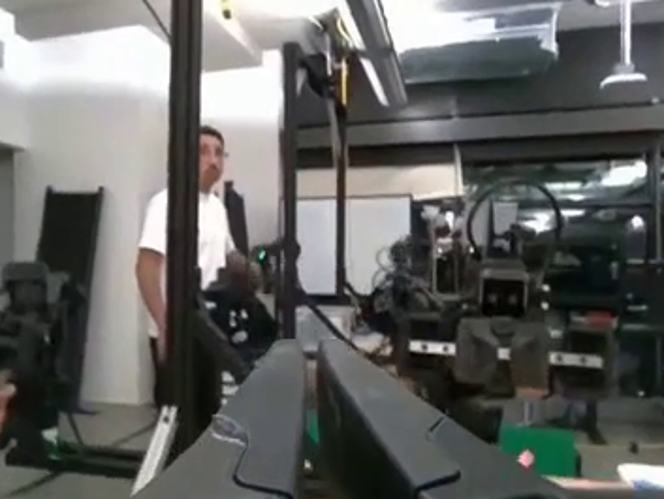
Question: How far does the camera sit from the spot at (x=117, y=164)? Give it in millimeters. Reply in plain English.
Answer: The camera is separated from the spot at (x=117, y=164) by 4565 mm.

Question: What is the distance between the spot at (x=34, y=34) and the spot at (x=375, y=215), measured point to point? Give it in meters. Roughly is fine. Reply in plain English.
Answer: The Euclidean distance from the spot at (x=34, y=34) to the spot at (x=375, y=215) measures 2.98 m.

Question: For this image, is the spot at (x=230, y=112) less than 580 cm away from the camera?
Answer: yes

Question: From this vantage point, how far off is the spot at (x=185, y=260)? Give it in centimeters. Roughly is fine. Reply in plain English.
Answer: Looking through the camera, the spot at (x=185, y=260) is about 82 cm away.

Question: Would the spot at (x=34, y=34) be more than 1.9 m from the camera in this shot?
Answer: yes

